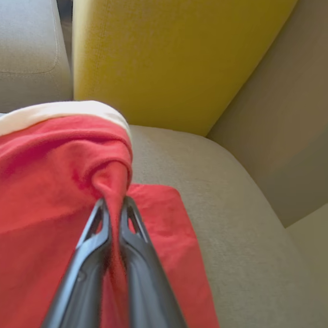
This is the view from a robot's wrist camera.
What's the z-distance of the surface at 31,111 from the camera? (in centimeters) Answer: Somewhere near 14.8 centimeters.
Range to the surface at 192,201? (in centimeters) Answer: 33.0 centimeters.
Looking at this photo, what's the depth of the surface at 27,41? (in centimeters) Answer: Depth: 49.4 centimeters.
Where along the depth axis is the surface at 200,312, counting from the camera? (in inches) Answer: Somewhere near 8.4 inches.
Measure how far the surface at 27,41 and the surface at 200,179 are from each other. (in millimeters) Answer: Approximately 484 millimeters.
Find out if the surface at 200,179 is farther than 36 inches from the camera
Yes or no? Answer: no
